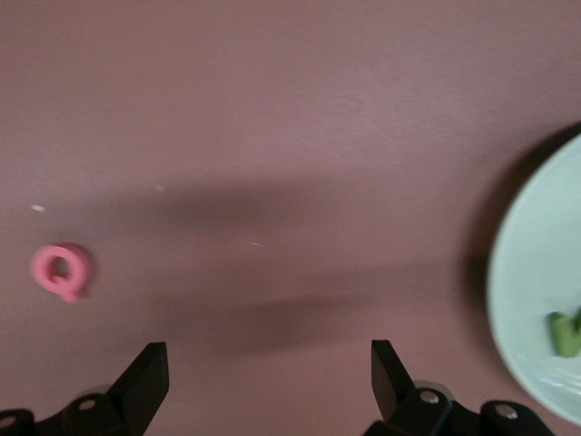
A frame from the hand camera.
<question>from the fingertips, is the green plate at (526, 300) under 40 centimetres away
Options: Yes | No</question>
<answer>Yes</answer>
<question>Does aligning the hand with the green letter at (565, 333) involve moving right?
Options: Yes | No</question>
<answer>Yes</answer>
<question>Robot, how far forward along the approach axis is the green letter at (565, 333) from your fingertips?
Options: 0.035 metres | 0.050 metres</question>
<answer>0.050 metres</answer>
